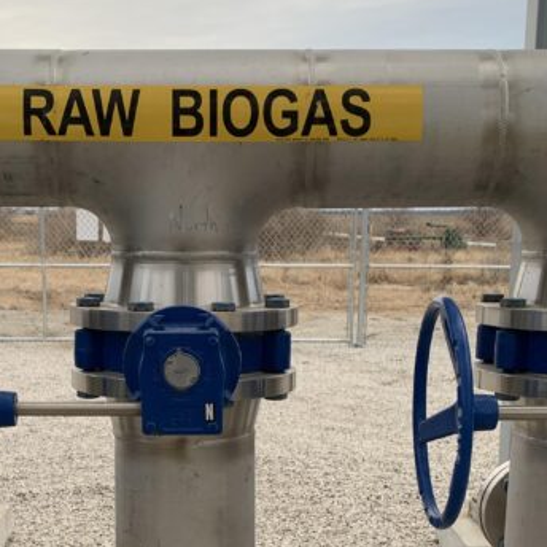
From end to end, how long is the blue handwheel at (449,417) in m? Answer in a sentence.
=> The span of the blue handwheel at (449,417) along its longest direction is 0.34 meters.
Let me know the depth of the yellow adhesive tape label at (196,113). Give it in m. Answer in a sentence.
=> Along the camera's viewing axis, the yellow adhesive tape label at (196,113) is 1.61 meters out.
